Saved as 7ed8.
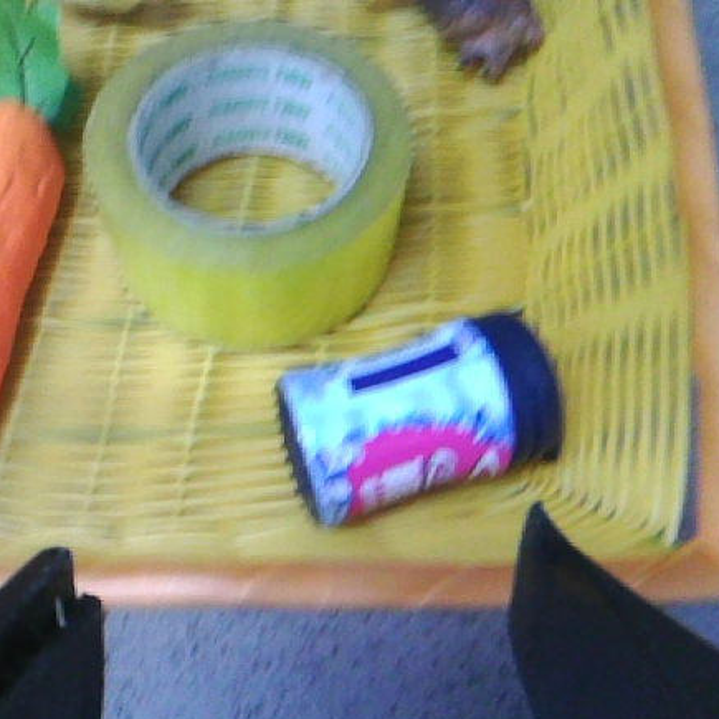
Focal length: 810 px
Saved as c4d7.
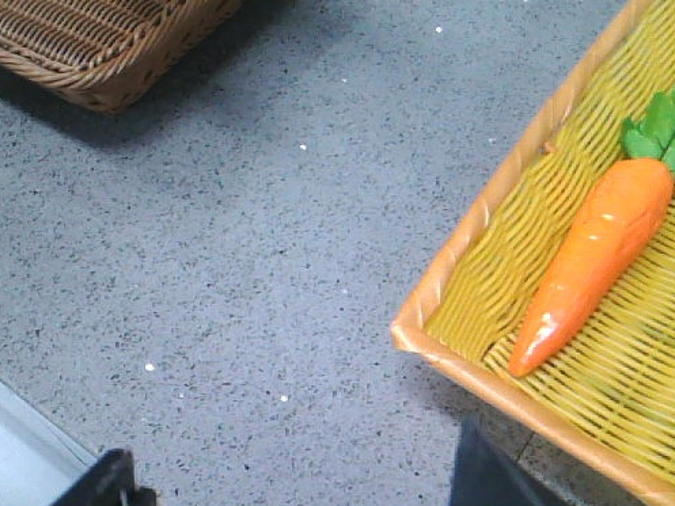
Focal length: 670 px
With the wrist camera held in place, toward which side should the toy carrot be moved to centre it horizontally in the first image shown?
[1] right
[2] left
1
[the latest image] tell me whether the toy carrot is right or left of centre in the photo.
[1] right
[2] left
1
